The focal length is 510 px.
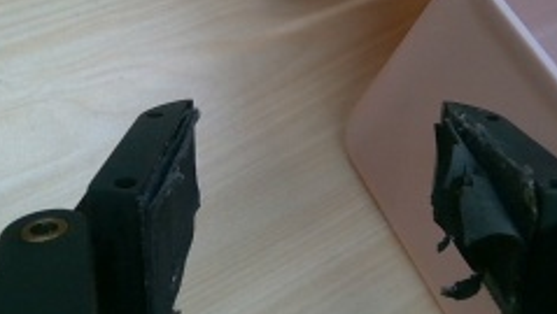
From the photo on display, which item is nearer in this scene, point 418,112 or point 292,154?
point 418,112

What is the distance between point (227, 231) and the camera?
216 millimetres

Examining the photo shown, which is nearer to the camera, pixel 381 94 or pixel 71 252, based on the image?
pixel 71 252

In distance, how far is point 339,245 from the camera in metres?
0.223

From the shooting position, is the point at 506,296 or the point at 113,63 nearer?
the point at 506,296

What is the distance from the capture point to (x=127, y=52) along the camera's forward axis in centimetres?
23.4

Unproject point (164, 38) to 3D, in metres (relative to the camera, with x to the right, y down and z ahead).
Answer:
(-0.055, -0.057, 0.240)

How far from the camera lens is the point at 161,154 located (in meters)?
0.082

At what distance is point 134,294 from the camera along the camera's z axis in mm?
75

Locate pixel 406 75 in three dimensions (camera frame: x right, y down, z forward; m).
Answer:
(0.044, -0.028, 0.171)

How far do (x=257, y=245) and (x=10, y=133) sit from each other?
11.5 cm

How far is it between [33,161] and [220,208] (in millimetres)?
80

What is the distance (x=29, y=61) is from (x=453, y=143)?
0.651 ft

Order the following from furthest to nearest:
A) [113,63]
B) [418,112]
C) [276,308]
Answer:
1. [113,63]
2. [276,308]
3. [418,112]

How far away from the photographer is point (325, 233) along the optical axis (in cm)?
22.4

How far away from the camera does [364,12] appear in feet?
0.878

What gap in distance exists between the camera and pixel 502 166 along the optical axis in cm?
8.2

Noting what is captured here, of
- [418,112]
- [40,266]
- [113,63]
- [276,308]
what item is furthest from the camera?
[113,63]

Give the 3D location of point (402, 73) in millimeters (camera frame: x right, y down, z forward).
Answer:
(43, -29, 174)

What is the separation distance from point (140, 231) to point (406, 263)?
175 millimetres

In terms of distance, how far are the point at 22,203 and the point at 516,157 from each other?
18.8 cm

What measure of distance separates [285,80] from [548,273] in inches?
7.16

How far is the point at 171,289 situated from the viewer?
8.5cm
